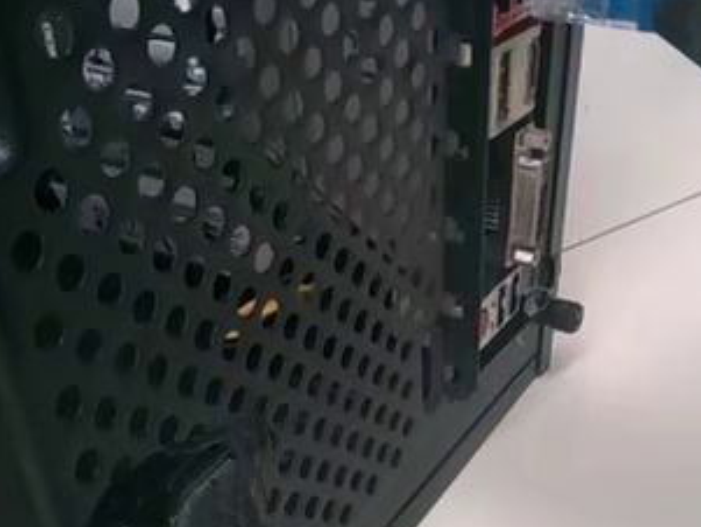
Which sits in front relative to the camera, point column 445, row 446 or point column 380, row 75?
That's point column 380, row 75.
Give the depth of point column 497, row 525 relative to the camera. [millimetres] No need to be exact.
I'd say 226 millimetres.
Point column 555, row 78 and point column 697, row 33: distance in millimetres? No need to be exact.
I get 89 millimetres.
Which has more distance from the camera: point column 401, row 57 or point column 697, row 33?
Point column 401, row 57 is farther.
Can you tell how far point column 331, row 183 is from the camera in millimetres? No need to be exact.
Close to 159 millimetres.
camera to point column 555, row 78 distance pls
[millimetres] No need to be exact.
Estimated at 232 millimetres.
